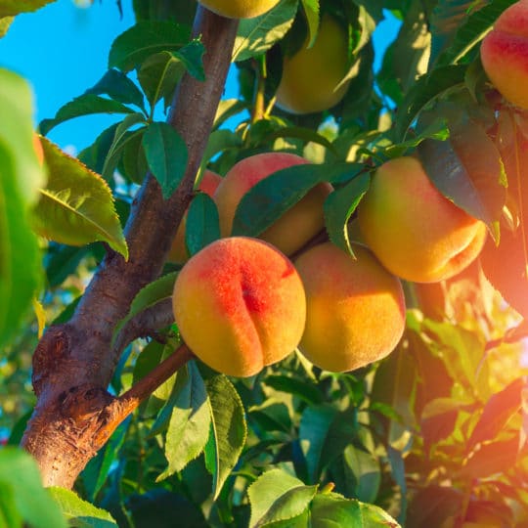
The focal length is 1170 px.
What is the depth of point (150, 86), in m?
0.768
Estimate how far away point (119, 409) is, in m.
0.642
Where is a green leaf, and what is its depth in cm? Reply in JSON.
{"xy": [224, 430], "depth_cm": 70.9}
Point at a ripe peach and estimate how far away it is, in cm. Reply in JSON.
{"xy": [240, 305], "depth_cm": 61.1}
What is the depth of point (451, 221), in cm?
66.0
